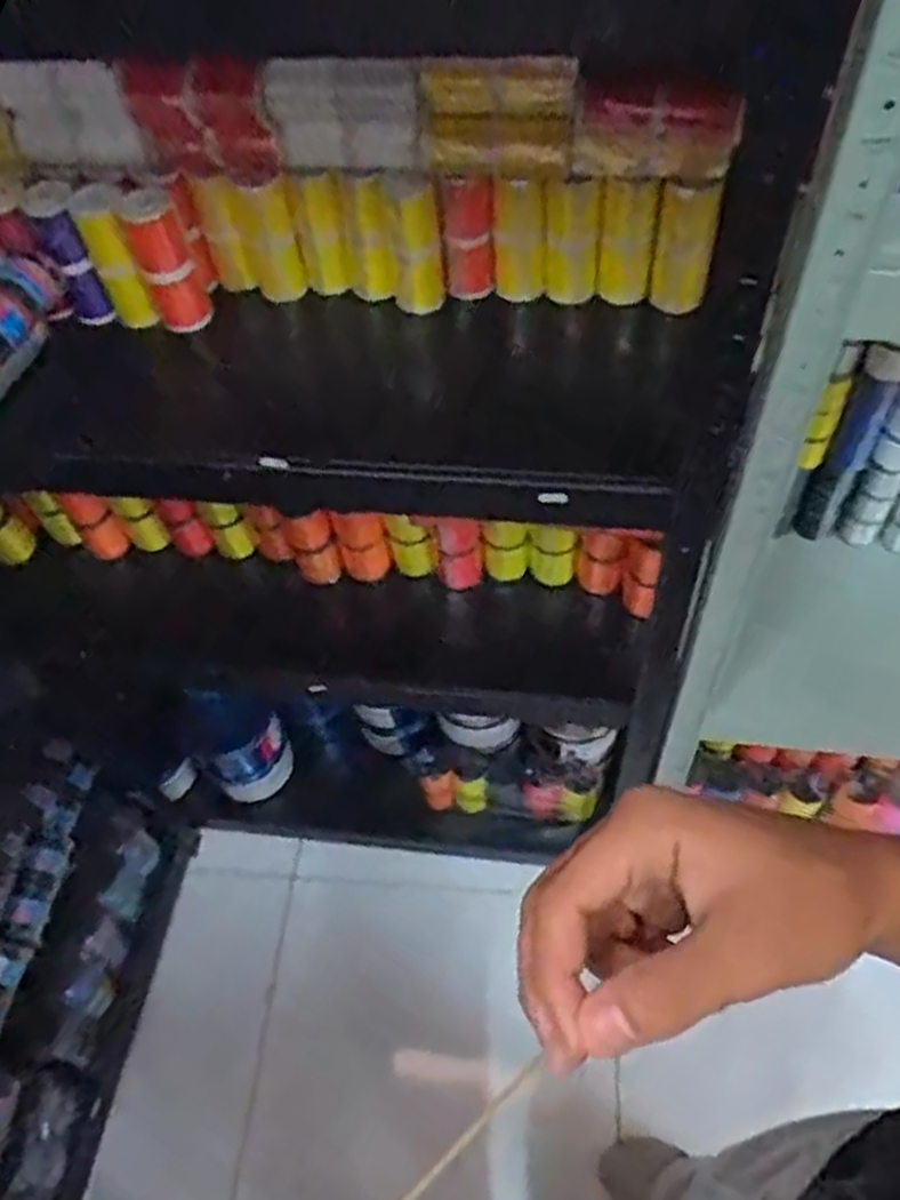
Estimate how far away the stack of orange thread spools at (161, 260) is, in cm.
75.0
